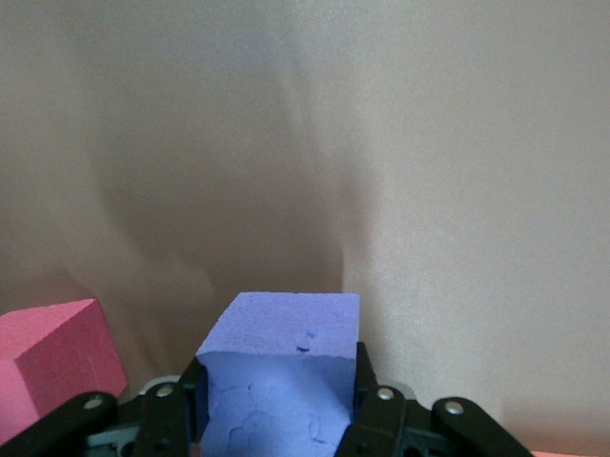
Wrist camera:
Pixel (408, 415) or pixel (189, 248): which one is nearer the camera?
pixel (408, 415)
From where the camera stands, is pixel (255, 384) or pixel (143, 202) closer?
pixel (255, 384)
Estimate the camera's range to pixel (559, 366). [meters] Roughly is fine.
0.21 m
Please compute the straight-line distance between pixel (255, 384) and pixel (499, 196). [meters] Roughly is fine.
0.15 m
